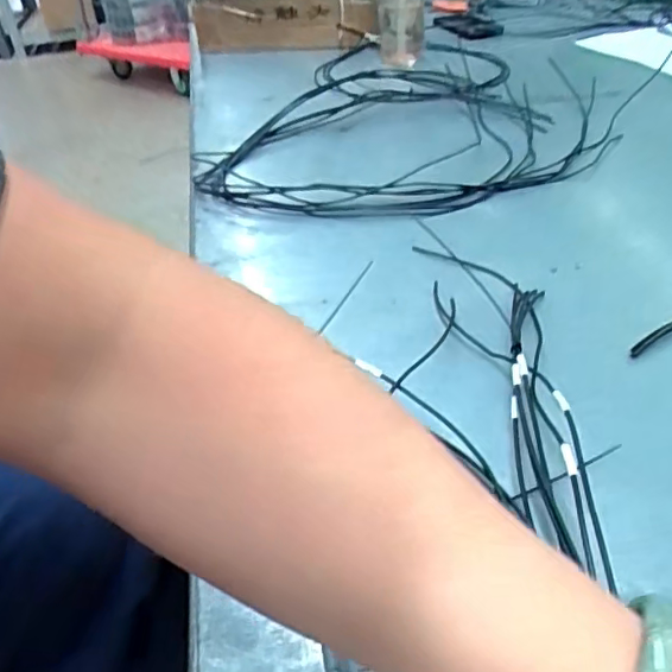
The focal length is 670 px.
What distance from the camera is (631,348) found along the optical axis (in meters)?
0.48

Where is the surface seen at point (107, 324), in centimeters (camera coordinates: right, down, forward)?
(-6.2, -0.3, 18.2)

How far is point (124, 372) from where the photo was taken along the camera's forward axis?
0.18m

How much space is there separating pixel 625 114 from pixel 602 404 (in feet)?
1.85

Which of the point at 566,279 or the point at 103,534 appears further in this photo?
the point at 566,279

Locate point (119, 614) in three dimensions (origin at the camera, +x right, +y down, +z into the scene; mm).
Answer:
(-118, 152, 364)

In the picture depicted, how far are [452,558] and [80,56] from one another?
2874mm

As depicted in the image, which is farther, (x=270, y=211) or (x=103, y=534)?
(x=270, y=211)

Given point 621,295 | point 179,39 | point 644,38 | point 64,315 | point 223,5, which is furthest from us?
point 179,39

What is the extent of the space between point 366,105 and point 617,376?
1.909 ft

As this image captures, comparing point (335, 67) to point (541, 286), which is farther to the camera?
point (335, 67)

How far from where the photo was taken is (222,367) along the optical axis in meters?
0.19

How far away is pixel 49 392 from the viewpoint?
7.10 inches

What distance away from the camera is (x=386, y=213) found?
0.67 metres

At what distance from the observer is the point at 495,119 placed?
890 mm

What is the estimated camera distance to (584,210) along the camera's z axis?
670 mm

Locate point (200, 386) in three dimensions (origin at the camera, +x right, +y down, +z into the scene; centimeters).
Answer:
(-3.8, 1.4, 18.7)

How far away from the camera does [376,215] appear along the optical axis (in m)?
0.67

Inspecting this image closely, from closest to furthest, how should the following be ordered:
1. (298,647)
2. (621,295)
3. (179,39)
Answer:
1. (298,647)
2. (621,295)
3. (179,39)

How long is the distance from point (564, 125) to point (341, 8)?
50.4cm

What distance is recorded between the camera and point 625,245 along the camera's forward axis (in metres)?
0.61

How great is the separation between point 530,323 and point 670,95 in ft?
2.03

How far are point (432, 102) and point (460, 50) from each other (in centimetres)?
32.9
